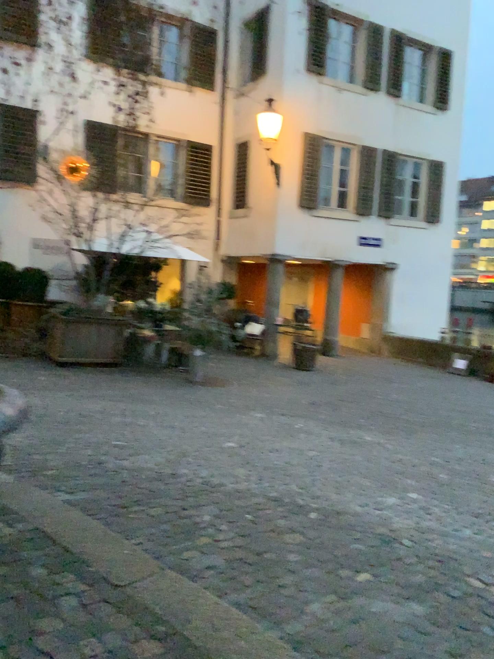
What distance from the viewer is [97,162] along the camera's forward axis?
3689 mm

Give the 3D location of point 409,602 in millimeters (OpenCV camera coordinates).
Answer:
(798, 1370, 2670)

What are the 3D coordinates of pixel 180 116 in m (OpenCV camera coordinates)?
(-0.39, -1.24, 3.27)

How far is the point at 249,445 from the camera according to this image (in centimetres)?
498

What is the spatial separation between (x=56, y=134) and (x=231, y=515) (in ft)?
9.00

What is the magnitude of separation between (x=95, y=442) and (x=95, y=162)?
7.66 ft

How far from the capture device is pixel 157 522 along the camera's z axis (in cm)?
333

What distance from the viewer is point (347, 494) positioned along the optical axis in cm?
395

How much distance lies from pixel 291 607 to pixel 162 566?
27.2 inches

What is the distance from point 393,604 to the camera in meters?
2.65

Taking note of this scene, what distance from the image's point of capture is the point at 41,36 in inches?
135

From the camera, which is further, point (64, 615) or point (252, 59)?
point (252, 59)

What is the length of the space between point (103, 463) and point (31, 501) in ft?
3.34

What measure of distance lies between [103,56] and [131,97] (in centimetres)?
34

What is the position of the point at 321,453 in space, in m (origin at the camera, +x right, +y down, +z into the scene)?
(0.68, 1.17, 4.88)

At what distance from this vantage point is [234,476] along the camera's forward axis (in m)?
4.16

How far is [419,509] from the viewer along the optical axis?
3730 mm

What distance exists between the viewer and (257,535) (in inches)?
129

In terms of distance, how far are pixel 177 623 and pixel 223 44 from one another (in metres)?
2.80
